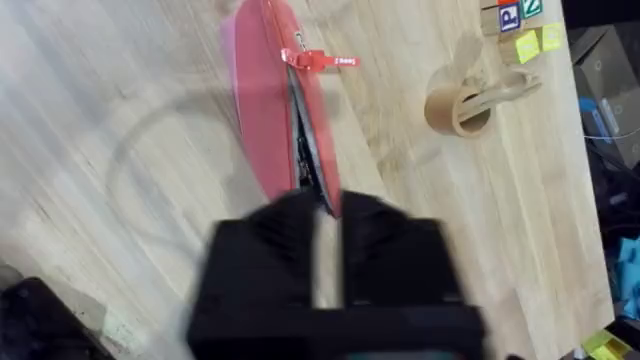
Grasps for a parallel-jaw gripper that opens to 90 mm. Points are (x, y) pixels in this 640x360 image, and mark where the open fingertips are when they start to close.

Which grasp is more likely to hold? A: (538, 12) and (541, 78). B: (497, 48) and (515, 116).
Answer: B

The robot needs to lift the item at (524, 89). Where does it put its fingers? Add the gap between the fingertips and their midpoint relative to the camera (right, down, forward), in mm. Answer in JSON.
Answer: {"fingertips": [[499, 118], [504, 50]], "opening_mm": 71, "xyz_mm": [192, -96, 395]}

